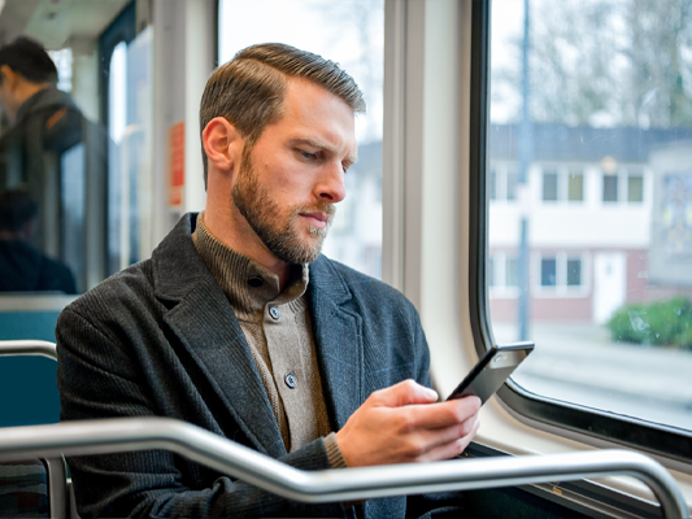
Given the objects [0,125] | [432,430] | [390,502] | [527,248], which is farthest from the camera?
[0,125]

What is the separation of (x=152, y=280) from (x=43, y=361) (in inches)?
66.3

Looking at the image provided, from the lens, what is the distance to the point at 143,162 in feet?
10.8

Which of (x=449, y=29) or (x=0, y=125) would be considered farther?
(x=0, y=125)

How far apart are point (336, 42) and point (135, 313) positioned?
1594 millimetres

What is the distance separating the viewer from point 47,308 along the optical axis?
117 inches

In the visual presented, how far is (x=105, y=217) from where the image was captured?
322 cm

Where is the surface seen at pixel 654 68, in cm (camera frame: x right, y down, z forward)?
(69, -43, 150)

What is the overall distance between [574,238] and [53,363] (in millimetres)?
2144

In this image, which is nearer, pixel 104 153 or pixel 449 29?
pixel 449 29

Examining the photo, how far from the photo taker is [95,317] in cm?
126

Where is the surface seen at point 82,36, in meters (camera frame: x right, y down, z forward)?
(-1.21, -1.03, 3.03)

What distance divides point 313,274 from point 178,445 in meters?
0.85

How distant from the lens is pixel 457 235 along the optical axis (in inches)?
85.3

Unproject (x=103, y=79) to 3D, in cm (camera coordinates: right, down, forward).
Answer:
(-114, -85, 310)

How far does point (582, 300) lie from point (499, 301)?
14.2 inches

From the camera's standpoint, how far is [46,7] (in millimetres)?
2987

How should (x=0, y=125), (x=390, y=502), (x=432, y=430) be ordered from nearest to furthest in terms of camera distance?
(x=432, y=430)
(x=390, y=502)
(x=0, y=125)

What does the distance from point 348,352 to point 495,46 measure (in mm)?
1111

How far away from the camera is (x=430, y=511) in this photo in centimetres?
150

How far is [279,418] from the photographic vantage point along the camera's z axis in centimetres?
134

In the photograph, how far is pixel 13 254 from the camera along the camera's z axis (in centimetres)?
293

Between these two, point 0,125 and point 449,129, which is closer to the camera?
point 449,129
